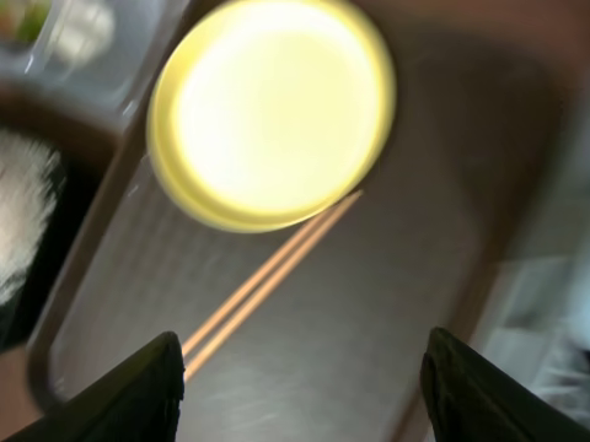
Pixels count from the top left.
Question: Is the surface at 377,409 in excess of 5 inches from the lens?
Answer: Yes.

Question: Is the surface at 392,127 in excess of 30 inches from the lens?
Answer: No.

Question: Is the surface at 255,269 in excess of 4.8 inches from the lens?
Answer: Yes.

